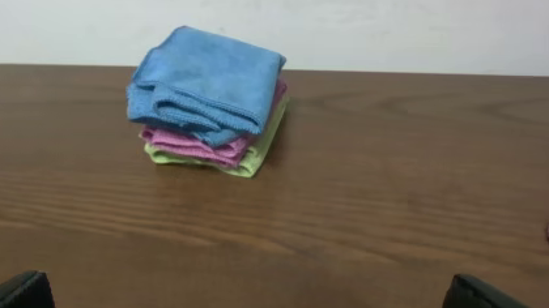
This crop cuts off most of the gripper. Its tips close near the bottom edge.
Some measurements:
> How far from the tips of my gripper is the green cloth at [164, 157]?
34.1 cm
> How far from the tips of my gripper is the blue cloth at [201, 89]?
29.5 cm
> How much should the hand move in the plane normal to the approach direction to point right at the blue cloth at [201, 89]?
left by 3.7 cm, then down by 5.0 cm
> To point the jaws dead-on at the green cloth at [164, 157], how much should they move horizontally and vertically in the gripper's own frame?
left by 8.0 cm, then down by 12.7 cm
